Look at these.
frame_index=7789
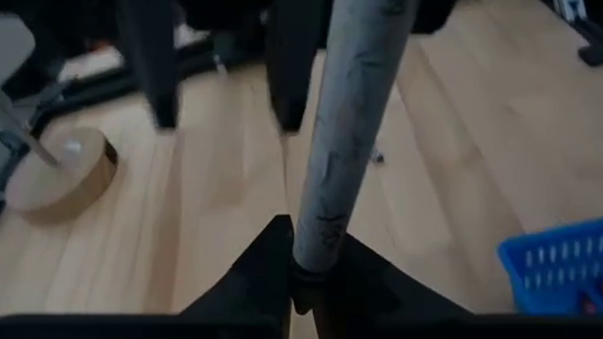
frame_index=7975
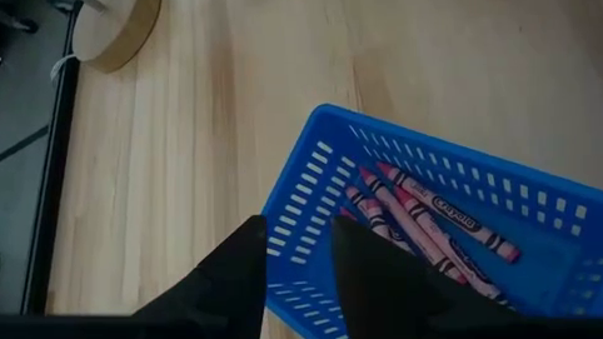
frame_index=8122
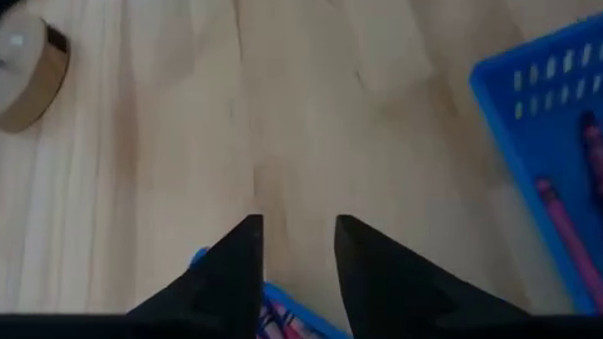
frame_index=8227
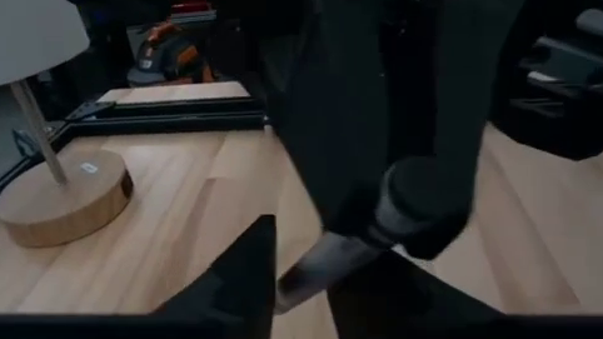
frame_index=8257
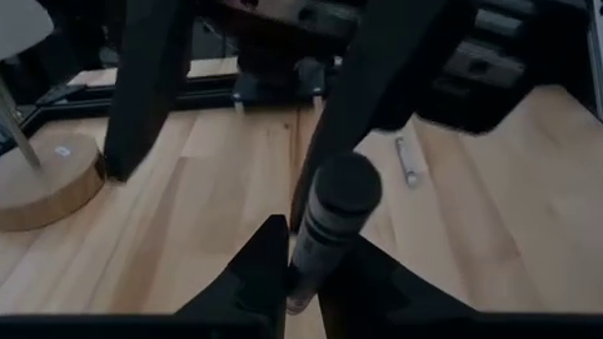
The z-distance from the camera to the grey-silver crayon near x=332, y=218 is 5.9 centimetres.
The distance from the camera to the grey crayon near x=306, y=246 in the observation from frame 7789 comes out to 7.6 centimetres.
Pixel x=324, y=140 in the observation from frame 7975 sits 24.1 centimetres from the camera.
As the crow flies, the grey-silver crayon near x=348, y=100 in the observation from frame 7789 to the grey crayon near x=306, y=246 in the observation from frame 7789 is 3.5 centimetres.
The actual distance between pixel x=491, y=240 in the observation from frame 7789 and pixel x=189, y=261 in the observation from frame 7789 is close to 25.9 centimetres.
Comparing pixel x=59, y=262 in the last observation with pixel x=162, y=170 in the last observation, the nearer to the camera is pixel x=59, y=262 in the last observation.
